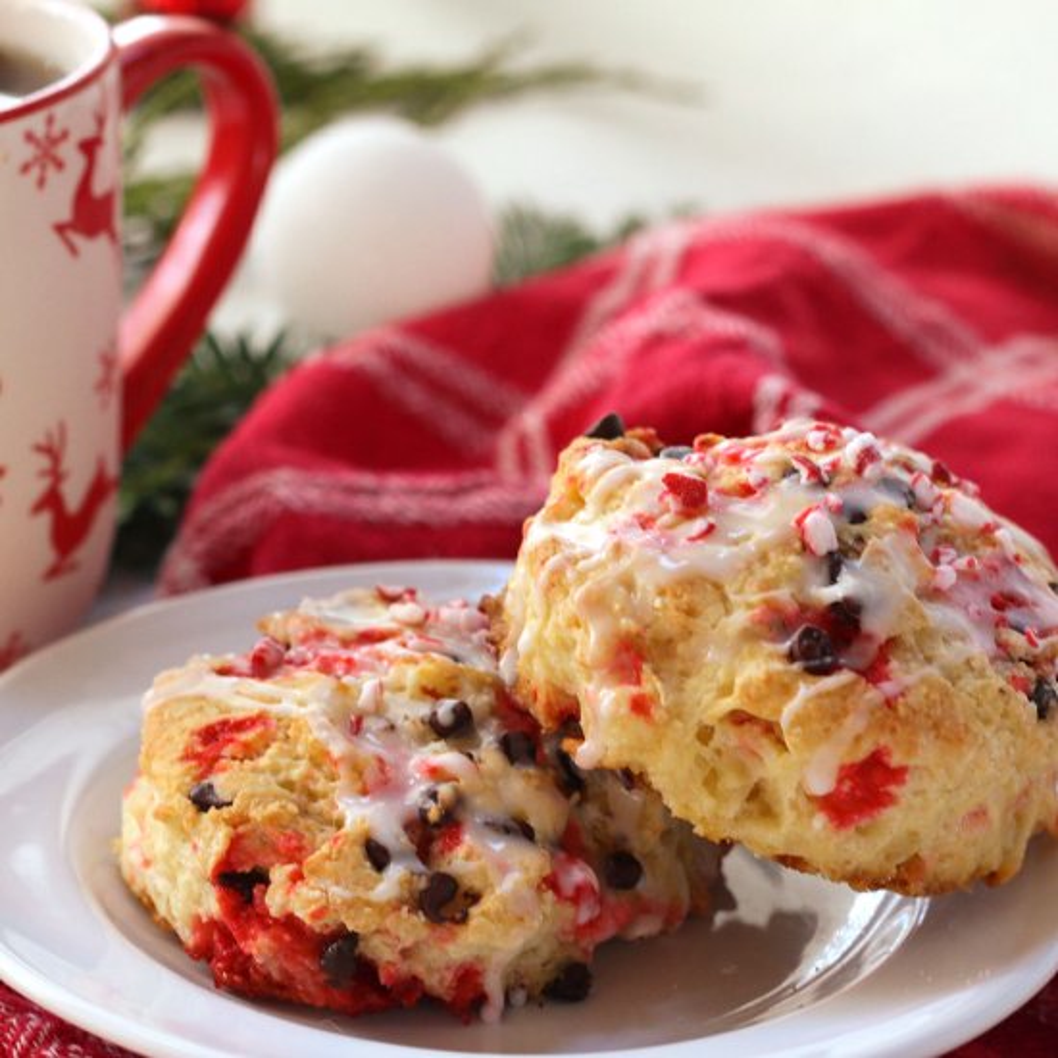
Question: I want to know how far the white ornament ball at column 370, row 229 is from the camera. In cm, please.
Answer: 58

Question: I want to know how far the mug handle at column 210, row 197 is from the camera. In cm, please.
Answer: 50

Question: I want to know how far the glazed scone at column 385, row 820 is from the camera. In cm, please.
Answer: 38

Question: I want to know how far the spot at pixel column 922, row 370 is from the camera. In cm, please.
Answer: 57

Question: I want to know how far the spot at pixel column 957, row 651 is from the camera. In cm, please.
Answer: 37

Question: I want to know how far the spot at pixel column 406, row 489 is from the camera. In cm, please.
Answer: 50

